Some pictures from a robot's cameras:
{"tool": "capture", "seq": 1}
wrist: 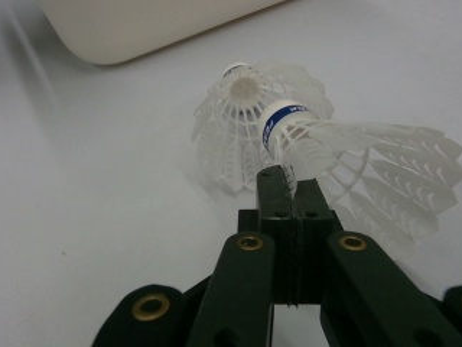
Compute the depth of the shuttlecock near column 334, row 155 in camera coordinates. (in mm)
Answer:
About 104 mm from the camera.
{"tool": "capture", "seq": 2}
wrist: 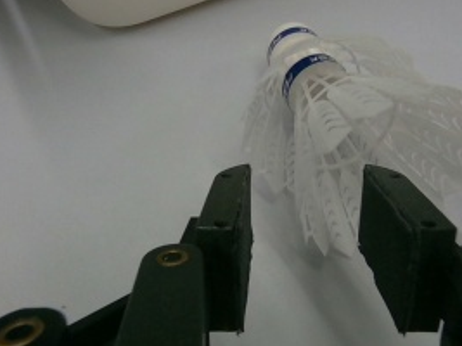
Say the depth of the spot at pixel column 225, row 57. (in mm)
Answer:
194 mm.
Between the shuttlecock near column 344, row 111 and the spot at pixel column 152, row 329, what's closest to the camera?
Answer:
Looks like the spot at pixel column 152, row 329.
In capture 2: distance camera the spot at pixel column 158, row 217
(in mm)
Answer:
Its depth is about 146 mm.
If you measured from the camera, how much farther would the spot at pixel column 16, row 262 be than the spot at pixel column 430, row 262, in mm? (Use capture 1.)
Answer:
By about 29 mm.
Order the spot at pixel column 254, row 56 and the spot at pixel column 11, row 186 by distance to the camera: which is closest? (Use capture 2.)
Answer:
The nearer one is the spot at pixel column 11, row 186.
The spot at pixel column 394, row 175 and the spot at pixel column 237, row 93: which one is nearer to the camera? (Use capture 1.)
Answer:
Looks like the spot at pixel column 394, row 175.
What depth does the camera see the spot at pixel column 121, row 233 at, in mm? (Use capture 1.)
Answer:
Roughly 150 mm.
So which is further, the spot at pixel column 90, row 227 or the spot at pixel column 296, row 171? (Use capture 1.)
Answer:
I'd go with the spot at pixel column 90, row 227.
